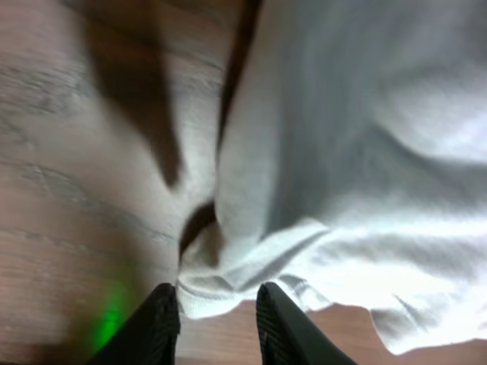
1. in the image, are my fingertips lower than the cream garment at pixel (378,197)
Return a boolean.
True.
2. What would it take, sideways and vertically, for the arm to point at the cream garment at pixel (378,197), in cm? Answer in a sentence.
To face the cream garment at pixel (378,197) head-on, the hand should translate 5.3 centimeters to the right and 2.1 centimeters up.
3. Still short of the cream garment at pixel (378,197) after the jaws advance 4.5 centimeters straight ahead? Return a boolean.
false
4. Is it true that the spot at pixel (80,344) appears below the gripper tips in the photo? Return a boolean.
True.
